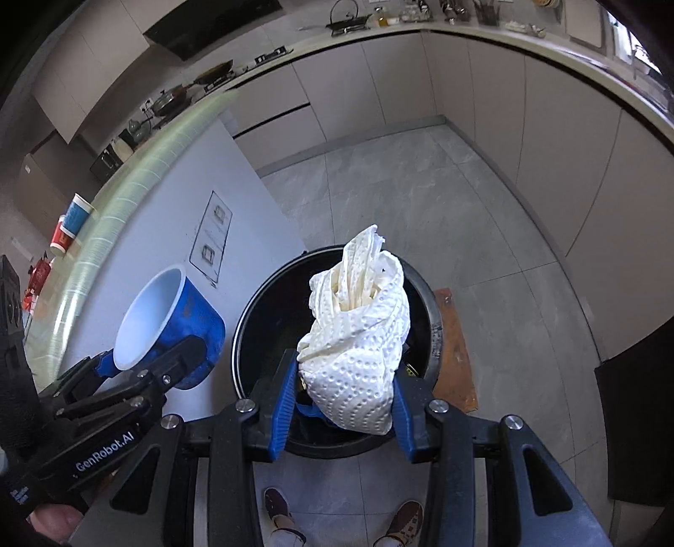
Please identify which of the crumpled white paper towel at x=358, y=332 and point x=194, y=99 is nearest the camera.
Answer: The closer one is the crumpled white paper towel at x=358, y=332.
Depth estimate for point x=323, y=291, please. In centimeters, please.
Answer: Approximately 13.3 cm.
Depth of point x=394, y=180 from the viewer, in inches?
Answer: About 53.1 in from the camera.
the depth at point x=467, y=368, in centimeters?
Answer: 40.6 cm or so.
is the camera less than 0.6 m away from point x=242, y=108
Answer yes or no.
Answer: no
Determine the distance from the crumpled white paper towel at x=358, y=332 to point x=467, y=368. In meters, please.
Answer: I get 0.395 m.
